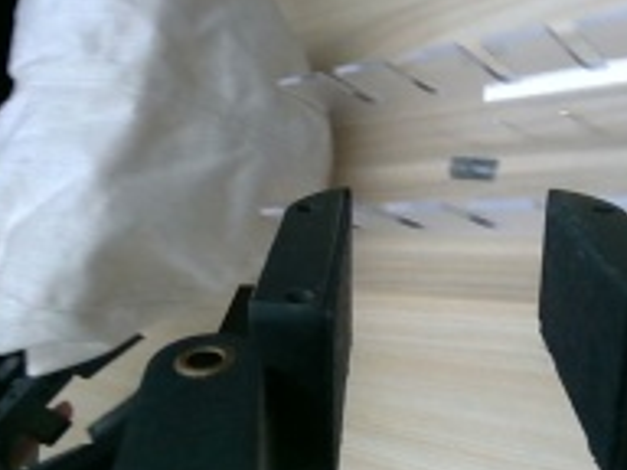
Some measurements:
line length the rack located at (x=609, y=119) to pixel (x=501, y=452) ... 6in
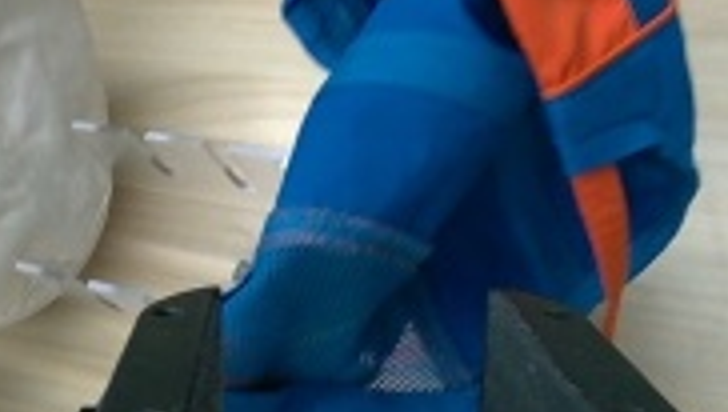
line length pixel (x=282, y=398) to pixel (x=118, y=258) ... 9in
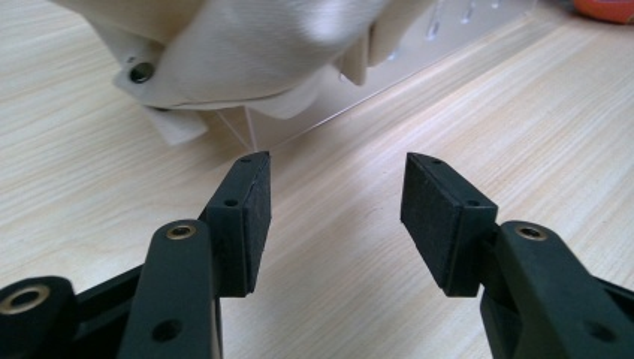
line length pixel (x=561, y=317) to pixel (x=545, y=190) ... 6in
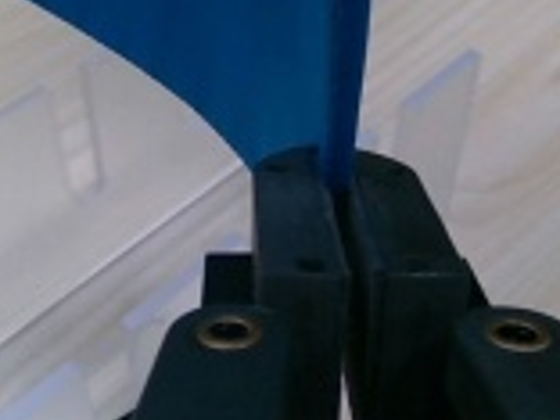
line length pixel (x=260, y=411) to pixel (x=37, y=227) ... 7in
